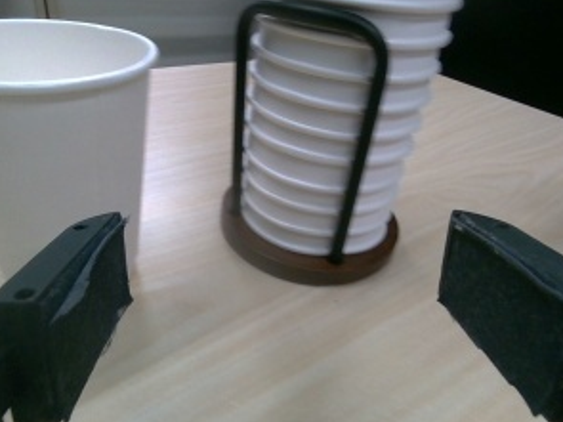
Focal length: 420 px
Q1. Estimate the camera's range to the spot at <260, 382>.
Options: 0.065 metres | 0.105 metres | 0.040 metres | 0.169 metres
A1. 0.169 metres

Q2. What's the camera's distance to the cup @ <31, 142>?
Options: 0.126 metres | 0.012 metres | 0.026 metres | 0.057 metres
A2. 0.126 metres

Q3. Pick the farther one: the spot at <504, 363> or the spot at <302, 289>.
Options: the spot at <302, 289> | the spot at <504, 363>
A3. the spot at <302, 289>

